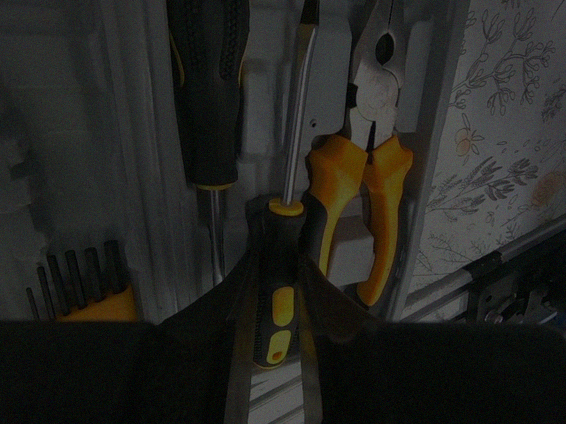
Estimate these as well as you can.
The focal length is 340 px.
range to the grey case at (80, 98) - 10.3 cm
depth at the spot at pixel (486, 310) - 26.5 cm
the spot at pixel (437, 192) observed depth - 20.3 cm
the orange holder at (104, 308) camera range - 13.1 cm
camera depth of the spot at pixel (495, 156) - 21.2 cm
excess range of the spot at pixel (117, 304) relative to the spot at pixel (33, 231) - 2.2 cm
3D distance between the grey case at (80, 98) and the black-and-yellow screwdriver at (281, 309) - 10.1 cm
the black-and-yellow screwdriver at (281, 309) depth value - 13.8 cm
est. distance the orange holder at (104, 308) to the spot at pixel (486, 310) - 26.5 cm
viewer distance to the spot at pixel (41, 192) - 10.8 cm
